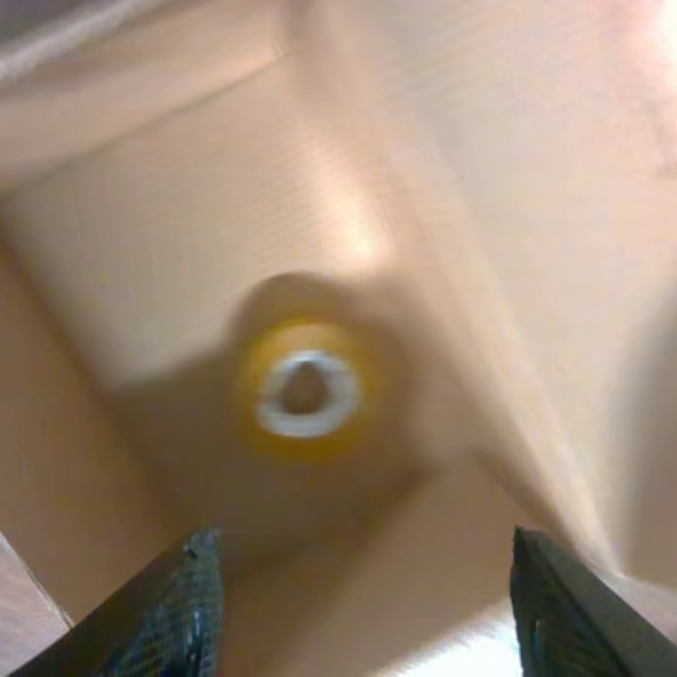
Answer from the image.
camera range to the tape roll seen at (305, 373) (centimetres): 25.4
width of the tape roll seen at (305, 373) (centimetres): 5.5
